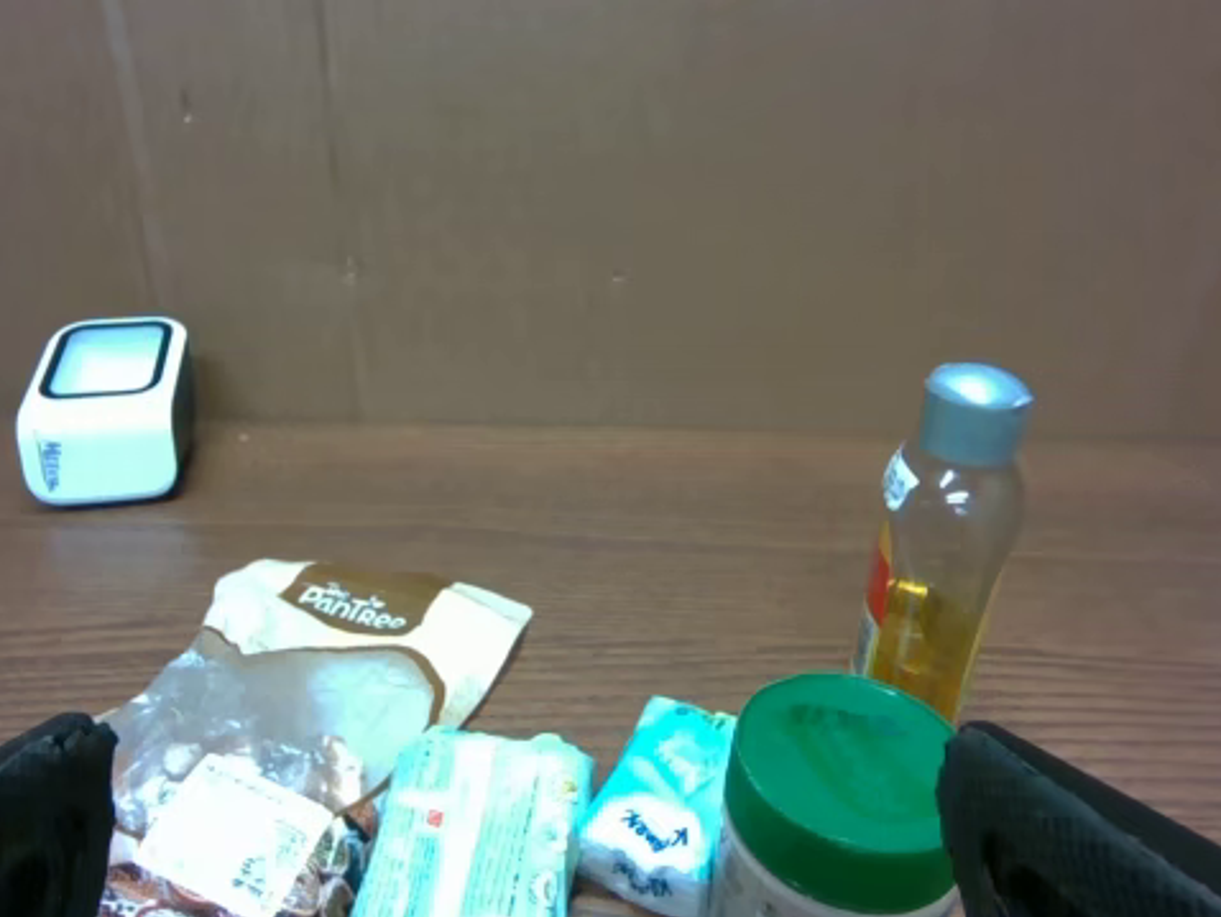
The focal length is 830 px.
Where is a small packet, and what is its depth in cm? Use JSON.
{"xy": [486, 800], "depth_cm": 27.8}
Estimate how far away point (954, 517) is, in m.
0.269
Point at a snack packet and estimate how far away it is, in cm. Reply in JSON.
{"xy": [338, 660], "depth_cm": 35.5}
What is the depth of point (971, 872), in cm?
8.8
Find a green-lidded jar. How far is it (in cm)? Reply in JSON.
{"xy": [834, 854], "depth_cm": 20.2}
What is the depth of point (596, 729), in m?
0.348
